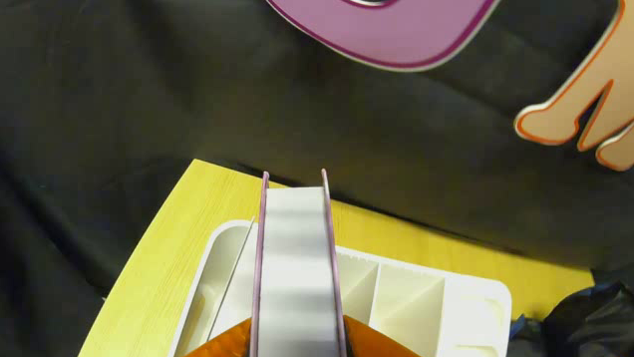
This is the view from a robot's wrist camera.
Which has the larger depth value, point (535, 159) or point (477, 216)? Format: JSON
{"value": "point (477, 216)"}

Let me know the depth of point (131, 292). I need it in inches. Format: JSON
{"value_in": 13.9}

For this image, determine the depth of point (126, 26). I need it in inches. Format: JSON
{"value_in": 11.9}

